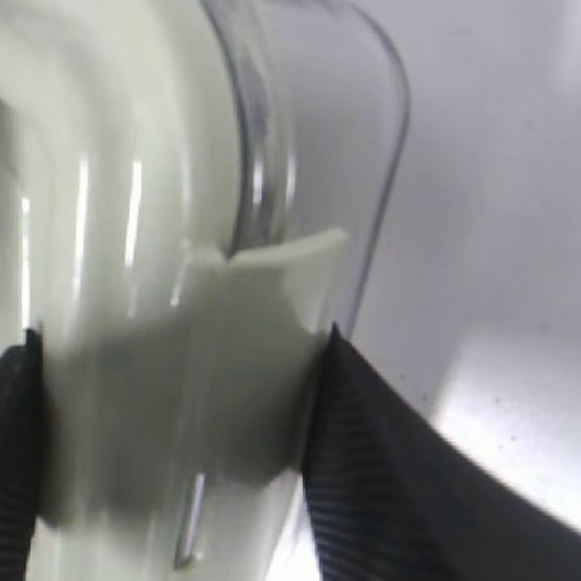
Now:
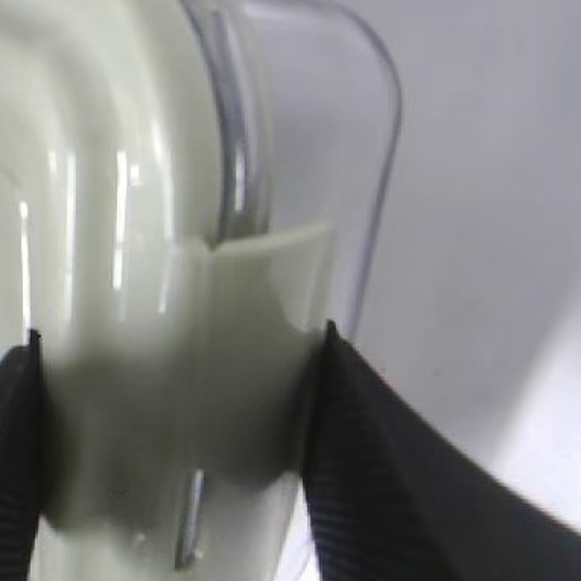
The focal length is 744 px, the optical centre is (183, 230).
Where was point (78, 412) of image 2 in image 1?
moved
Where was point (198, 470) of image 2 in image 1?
moved
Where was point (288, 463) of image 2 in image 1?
on the gripper
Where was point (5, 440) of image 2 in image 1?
on the gripper
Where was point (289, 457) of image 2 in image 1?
on the gripper
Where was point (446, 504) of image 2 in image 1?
on the gripper
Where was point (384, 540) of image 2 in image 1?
on the gripper
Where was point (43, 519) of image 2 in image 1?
on the gripper
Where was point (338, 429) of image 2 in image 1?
on the gripper
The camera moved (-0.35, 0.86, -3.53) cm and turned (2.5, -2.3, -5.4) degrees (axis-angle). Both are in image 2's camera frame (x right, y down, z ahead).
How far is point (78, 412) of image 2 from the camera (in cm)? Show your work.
Same point in image 1: it moved, so can't triangulate
Depth by eye ≈ 10.1 cm
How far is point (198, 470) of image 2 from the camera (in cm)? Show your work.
Same point in image 1: it moved, so can't triangulate
Depth by eye ≈ 9.8 cm
